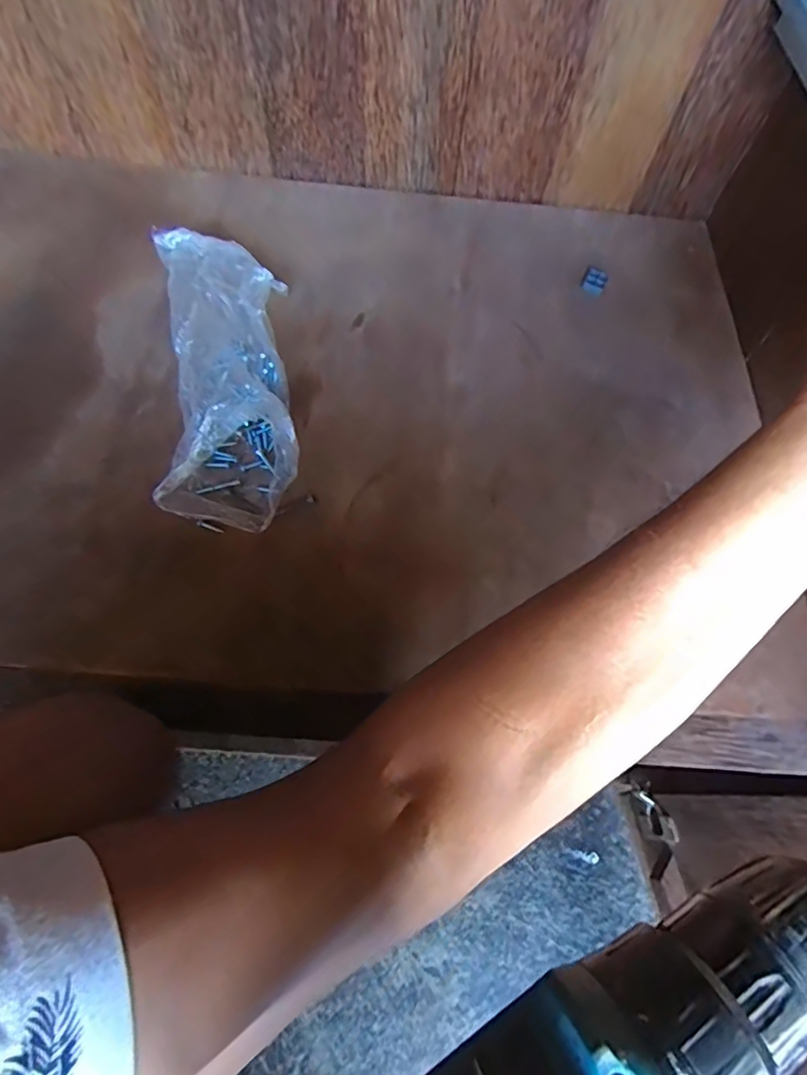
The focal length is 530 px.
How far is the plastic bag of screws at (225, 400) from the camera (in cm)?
40.1
